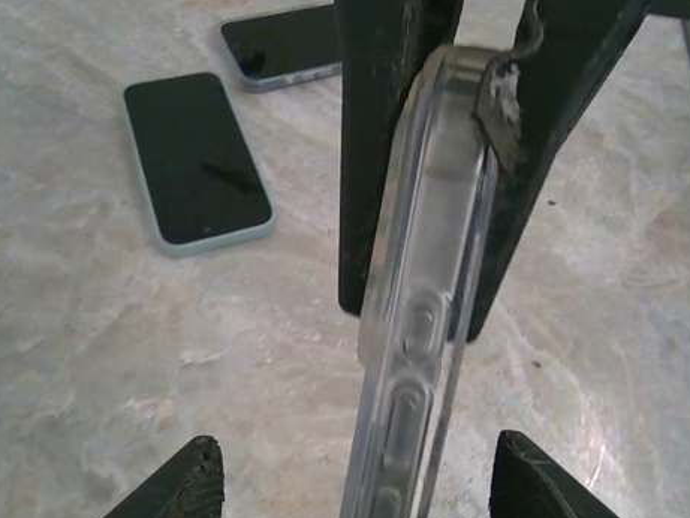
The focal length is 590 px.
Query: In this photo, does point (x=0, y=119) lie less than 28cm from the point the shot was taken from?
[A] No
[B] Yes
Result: A
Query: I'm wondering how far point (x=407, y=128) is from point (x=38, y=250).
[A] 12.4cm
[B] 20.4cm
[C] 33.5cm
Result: C
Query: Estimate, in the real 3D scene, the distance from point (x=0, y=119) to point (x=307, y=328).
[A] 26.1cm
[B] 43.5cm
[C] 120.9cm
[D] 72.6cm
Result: A
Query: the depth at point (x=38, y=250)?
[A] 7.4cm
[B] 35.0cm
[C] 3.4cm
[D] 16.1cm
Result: B
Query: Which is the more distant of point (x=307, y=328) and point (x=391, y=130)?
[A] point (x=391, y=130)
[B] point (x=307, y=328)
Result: B
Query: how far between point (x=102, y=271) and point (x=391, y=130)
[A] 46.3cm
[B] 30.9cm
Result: B
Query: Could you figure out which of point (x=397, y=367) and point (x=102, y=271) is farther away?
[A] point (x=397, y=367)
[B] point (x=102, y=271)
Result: B
